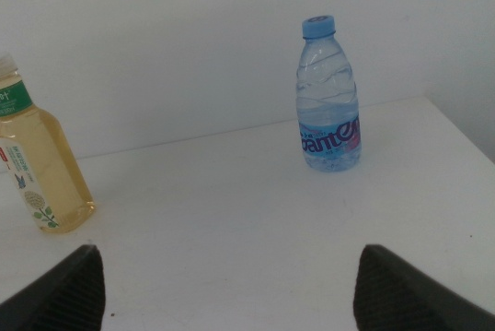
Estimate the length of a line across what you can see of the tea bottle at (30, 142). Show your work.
Real size ~ 7.0 cm
Edge pixels: (1, 159), (60, 127)
Size in the image = sqrt((60 - 1)**2 + (159 - 127)**2) = 67 px
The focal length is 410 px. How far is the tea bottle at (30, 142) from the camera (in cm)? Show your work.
Distance from the camera = focal length * real size / size in the image = 410 * 7.0 / 67 = 42.8 cm
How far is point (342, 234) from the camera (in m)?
0.370
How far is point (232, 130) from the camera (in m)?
0.630
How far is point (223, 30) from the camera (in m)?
0.558
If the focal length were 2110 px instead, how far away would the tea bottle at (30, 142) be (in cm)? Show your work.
Distance from the camera = focal length * real size / size in the image = 2110 * 7.0 / 67 = 220.4 cm
